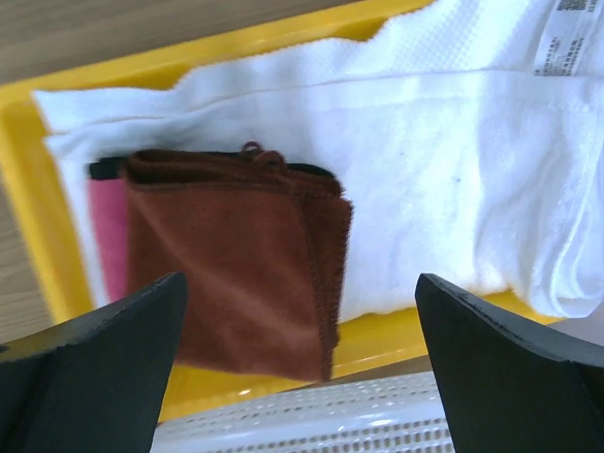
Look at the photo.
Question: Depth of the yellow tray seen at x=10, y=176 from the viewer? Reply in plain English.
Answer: Around 0.259 m.

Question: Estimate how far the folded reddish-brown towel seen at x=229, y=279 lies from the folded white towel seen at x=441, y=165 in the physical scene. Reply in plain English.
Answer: Close to 0.170 m.

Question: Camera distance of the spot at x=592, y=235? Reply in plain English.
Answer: Around 0.260 m.

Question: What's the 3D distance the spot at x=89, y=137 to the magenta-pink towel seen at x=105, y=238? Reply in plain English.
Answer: The distance is about 0.068 m.

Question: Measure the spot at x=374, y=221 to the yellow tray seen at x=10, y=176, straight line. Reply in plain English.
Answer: Close to 0.249 m.

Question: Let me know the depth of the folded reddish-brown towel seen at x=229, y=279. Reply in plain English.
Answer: 0.258 m.

